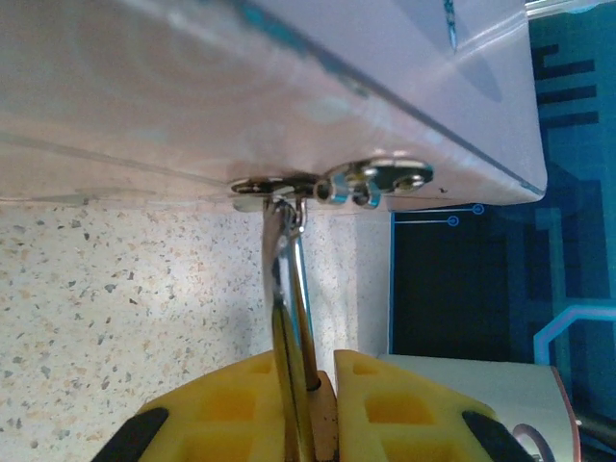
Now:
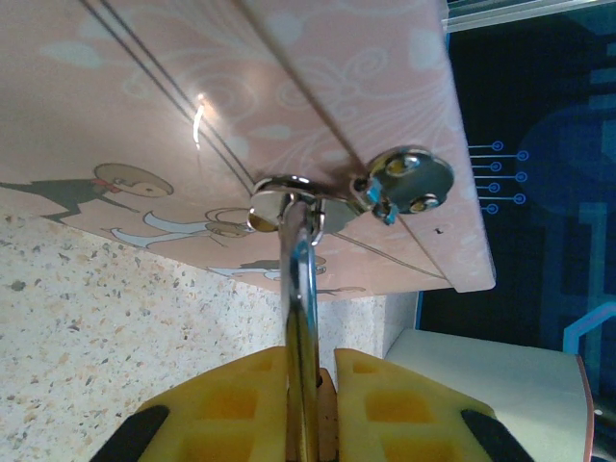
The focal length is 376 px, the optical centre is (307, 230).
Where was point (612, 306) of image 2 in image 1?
[577, 309]
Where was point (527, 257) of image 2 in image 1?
[492, 266]
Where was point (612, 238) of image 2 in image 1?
[568, 242]
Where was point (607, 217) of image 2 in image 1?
[562, 221]
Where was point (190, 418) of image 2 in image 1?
on the gripper
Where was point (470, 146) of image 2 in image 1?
hidden
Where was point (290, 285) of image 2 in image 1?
moved
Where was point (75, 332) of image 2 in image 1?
out of view
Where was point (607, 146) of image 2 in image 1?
[554, 153]
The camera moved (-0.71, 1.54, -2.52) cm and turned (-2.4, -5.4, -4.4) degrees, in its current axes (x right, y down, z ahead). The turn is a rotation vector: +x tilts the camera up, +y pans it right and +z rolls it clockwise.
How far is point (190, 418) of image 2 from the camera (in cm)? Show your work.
Match in image 1: it moves with the camera, so can't triangulate
Depth by eye: about 6.0 cm
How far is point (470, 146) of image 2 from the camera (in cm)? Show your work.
Match in image 1: hidden, so can't triangulate
Depth by eye: about 65.9 cm
